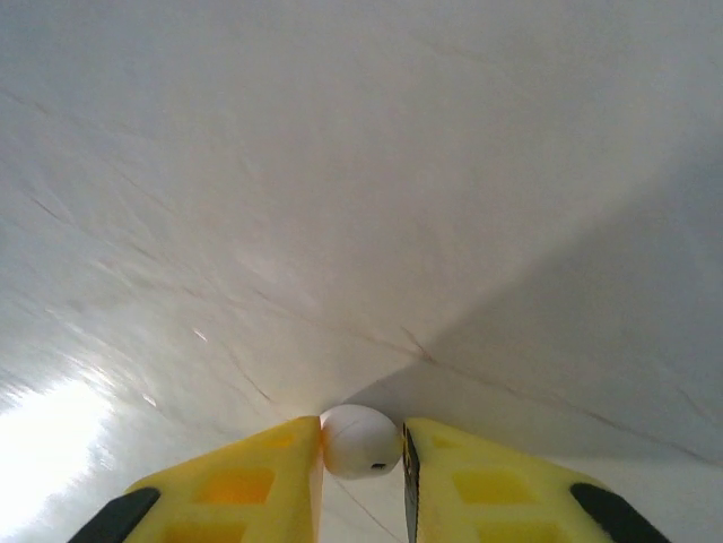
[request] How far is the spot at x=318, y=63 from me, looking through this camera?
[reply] ~7.3 centimeters.
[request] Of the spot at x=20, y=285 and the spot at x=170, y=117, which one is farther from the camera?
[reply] The spot at x=20, y=285.
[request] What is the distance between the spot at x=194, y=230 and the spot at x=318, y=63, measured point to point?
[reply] ~4.2 centimeters.
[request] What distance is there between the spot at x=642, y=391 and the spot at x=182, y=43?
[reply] ~10.2 centimeters.
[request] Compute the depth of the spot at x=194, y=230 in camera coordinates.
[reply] ~9.2 centimeters.
